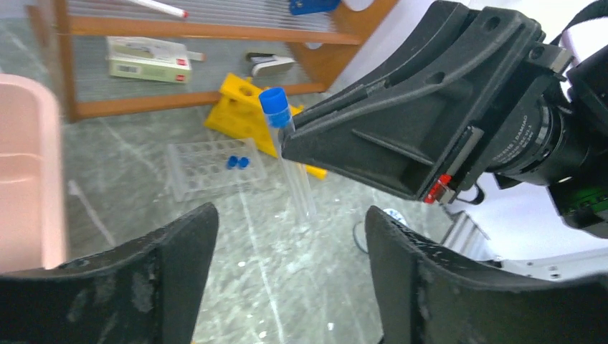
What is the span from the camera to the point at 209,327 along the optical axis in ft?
1.223

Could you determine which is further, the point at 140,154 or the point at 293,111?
the point at 293,111

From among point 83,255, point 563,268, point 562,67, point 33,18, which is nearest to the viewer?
point 562,67

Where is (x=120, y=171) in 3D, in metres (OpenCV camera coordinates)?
(-0.245, -0.003, 0.412)

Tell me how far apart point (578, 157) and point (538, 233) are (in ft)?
1.980

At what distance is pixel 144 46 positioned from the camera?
463mm

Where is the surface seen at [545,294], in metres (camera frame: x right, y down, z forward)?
(0.033, 0.017, 0.042)

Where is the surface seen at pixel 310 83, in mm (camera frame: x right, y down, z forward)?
(15, -199, 682)

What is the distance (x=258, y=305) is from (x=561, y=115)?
381 millimetres

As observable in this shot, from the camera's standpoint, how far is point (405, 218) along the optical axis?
2.133 feet

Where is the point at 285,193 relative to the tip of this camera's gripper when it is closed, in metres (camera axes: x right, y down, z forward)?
(-0.025, 0.016, 0.377)

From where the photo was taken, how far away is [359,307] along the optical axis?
0.490 m

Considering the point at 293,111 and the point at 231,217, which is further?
the point at 293,111

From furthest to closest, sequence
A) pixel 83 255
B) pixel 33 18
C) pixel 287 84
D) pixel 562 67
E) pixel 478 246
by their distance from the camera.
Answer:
1. pixel 478 246
2. pixel 287 84
3. pixel 33 18
4. pixel 83 255
5. pixel 562 67

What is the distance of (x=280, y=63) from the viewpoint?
62.3 centimetres

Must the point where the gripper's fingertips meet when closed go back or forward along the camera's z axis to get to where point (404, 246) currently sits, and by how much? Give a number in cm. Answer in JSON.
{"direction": "back", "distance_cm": 5.6}

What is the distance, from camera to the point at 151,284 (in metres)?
0.085

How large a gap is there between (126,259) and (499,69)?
0.540 ft

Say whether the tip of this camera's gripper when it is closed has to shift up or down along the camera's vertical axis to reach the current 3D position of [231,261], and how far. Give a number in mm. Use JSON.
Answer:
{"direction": "down", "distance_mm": 104}

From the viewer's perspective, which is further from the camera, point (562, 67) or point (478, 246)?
point (478, 246)

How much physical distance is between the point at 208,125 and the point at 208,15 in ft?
0.551

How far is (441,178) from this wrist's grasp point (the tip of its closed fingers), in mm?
84

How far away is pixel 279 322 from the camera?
1.367 ft

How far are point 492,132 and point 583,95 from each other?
0.245ft

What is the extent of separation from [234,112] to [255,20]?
0.483 feet

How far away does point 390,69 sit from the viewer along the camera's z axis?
169 mm

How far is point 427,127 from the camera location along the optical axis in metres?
0.162
